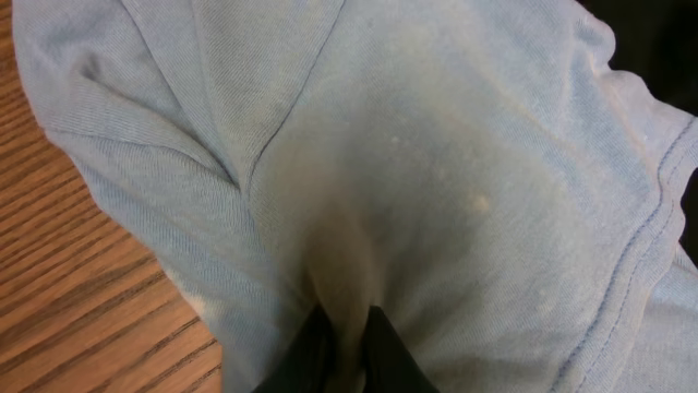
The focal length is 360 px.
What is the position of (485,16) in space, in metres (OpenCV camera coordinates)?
(0.051, -0.064, 0.127)

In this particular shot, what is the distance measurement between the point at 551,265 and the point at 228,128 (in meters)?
0.111

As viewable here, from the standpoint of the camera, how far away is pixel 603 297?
0.112 metres

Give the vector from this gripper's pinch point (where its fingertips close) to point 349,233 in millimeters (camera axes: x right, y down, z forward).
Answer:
(1, -23, 17)

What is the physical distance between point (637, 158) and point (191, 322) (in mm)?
166

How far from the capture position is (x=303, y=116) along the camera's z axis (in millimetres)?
118

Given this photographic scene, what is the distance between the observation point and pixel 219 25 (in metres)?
0.119

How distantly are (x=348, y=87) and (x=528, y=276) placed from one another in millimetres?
83

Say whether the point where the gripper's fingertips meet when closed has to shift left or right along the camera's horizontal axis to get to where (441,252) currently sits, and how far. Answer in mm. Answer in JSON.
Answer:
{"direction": "right", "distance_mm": 30}

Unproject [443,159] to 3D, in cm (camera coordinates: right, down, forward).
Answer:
(3.1, -1.1, 11.3)

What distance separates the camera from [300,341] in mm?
71

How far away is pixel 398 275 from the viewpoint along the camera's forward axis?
0.362ft

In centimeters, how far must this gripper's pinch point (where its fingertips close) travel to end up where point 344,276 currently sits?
1.6

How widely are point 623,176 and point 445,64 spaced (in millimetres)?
74

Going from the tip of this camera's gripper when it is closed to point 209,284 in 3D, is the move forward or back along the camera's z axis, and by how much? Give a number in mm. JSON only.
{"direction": "forward", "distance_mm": 17}

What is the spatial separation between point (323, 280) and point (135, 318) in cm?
6.7

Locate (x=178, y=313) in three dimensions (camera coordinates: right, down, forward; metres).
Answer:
(-0.057, 0.040, 0.120)

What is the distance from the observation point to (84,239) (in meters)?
0.119

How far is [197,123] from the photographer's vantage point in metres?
0.118

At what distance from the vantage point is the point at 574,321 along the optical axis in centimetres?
10.8

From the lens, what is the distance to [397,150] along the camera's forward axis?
11.4 centimetres

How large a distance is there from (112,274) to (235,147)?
61mm
